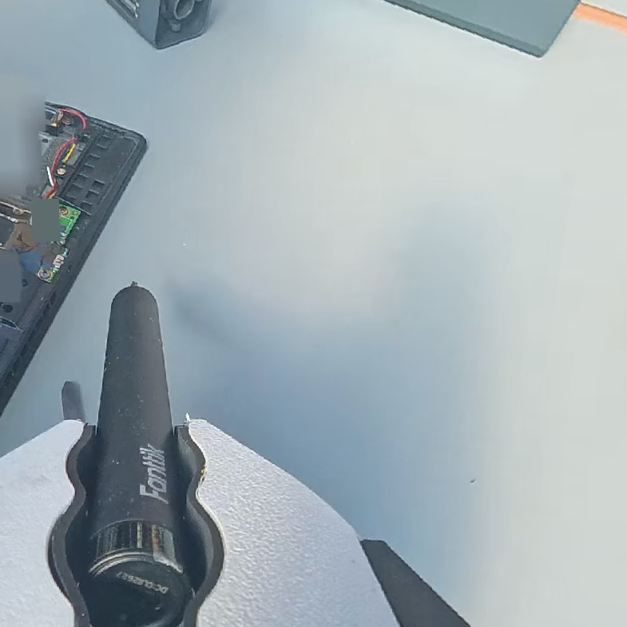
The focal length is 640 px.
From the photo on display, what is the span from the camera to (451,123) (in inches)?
17.34

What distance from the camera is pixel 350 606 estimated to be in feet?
0.264

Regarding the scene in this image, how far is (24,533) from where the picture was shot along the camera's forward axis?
0.081 meters

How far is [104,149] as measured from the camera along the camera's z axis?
33.2 centimetres

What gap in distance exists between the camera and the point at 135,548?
3.34 inches

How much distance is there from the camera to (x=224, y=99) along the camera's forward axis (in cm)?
39.7

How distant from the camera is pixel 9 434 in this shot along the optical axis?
228 millimetres

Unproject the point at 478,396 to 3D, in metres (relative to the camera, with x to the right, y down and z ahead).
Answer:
(0.068, 0.042, 0.316)

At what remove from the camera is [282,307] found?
314mm

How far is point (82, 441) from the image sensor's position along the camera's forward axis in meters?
0.108
